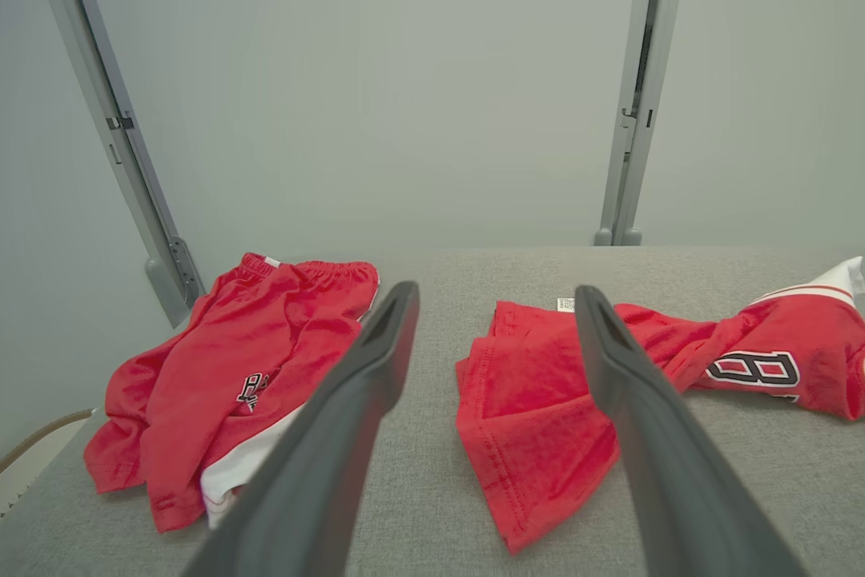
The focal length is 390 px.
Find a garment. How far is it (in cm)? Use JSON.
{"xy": [209, 389], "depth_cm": 26.0}
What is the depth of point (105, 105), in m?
0.704
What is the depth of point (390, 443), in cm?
26.3
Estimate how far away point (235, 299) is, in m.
0.385
